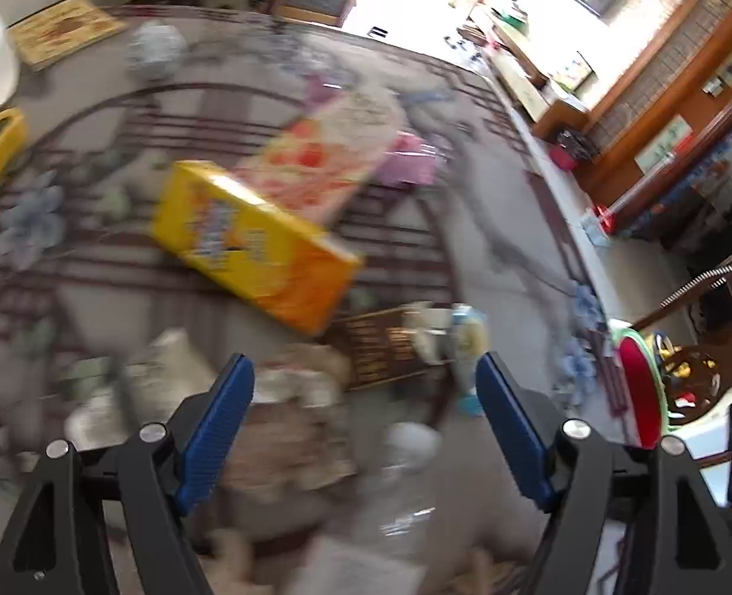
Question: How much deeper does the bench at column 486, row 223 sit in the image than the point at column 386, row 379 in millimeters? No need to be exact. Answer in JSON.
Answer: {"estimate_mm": 145}

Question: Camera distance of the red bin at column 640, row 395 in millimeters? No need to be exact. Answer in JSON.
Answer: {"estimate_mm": 565}

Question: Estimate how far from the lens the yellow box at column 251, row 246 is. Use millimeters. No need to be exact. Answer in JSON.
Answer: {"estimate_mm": 210}

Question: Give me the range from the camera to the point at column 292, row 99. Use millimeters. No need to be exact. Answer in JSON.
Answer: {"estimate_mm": 356}

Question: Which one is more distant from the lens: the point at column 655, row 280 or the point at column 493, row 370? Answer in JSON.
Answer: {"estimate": "point at column 655, row 280"}

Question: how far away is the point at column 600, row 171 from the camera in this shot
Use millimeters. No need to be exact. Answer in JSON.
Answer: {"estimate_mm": 2039}

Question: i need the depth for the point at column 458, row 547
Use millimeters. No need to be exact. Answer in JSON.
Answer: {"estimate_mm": 215}

